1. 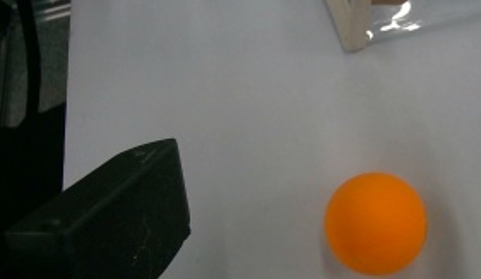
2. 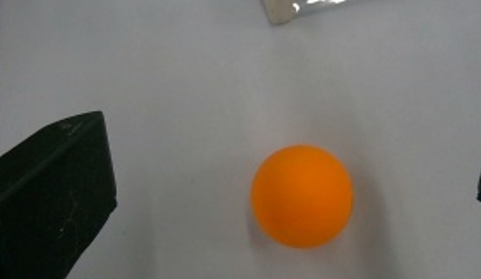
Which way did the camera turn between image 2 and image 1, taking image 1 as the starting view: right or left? right
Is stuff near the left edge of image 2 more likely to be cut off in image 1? no
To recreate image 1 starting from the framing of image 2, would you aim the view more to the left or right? left
